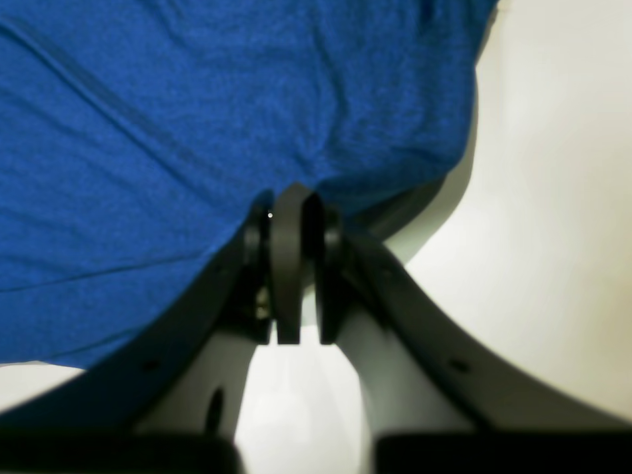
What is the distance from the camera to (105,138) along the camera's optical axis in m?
0.276

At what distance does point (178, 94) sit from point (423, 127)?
0.171 meters

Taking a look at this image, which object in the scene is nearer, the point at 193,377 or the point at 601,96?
the point at 193,377

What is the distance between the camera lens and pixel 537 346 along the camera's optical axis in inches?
6.07

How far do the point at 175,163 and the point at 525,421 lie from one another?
243 mm

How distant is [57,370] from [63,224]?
105 mm

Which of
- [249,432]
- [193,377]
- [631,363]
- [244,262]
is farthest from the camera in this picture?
[249,432]

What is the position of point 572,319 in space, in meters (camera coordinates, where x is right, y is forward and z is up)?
(0.108, 0.151, -0.035)

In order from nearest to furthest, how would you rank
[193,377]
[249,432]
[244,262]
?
[193,377] < [244,262] < [249,432]

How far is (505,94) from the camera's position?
174 mm

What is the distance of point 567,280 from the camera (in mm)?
154

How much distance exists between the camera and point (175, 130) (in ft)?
0.822

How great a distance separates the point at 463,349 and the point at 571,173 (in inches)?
5.53

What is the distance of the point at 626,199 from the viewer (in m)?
0.150

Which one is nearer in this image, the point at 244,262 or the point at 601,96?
the point at 244,262

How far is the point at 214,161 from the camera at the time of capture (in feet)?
0.773

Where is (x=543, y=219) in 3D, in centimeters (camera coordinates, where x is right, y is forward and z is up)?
(10.2, 16.1, 0.8)

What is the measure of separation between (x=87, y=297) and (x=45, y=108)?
174 mm

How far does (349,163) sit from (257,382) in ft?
0.424

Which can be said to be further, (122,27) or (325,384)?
(122,27)

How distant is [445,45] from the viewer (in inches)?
7.29

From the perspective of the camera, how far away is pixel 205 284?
82 millimetres

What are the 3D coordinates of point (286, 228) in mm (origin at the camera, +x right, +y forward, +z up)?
(-7, 92, 2)
